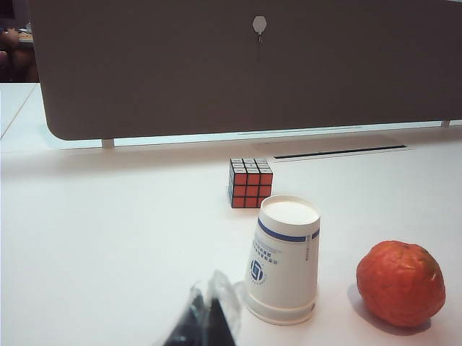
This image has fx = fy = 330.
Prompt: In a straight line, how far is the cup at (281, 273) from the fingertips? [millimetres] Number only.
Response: 200

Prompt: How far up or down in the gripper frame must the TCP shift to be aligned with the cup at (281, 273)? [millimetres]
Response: down: 133

